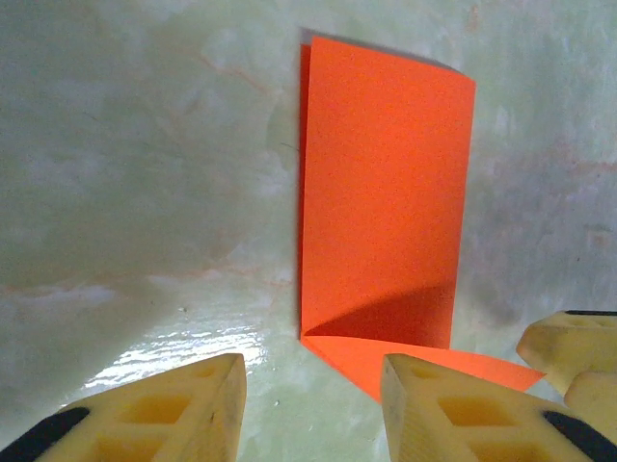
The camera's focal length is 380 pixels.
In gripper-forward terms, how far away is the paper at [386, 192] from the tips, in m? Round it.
0.08 meters
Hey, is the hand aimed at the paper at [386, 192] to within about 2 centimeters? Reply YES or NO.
NO
